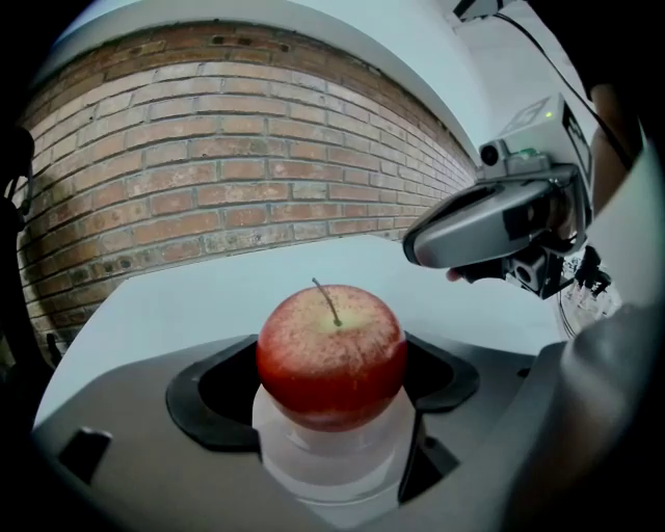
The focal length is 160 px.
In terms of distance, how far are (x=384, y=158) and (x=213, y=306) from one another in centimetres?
71.2

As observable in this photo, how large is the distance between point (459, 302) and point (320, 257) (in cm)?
30.7

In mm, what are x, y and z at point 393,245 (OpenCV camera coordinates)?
(195, -57, 483)

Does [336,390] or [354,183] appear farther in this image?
[354,183]

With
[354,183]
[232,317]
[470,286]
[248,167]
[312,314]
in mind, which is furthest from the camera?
[354,183]

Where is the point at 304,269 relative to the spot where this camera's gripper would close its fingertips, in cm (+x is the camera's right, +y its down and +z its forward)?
(-6.5, -4.0, 21.3)

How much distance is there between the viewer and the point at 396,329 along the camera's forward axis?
0.275ft

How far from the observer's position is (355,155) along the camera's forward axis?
472mm

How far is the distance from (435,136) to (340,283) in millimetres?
1100

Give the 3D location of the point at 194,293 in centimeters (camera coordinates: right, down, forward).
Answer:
(-24.0, 5.3, 22.0)

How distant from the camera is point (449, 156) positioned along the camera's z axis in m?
0.850

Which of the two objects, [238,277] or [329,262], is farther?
[329,262]

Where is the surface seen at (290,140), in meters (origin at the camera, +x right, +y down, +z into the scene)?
(-0.114, -0.332, 0.353)

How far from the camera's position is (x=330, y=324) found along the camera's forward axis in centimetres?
7.7

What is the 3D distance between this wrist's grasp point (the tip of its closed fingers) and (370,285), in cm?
17.4

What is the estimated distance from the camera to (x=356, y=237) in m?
0.567

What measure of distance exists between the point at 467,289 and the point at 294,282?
332 mm

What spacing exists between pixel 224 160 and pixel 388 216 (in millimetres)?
621

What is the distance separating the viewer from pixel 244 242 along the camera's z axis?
1.257ft

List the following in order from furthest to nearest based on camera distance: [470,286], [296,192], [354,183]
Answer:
[354,183]
[296,192]
[470,286]

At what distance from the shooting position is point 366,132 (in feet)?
1.510

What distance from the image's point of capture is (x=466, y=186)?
120.1cm

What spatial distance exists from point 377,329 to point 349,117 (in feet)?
2.028

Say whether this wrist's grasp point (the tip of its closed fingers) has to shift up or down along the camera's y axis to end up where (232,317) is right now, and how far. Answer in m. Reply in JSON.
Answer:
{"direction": "down", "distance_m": 0.020}

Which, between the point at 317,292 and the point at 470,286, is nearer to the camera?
the point at 317,292

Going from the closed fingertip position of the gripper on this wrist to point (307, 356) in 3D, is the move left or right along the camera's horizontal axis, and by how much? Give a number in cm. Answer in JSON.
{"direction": "left", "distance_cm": 1.9}

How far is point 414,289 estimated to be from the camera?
0.257m
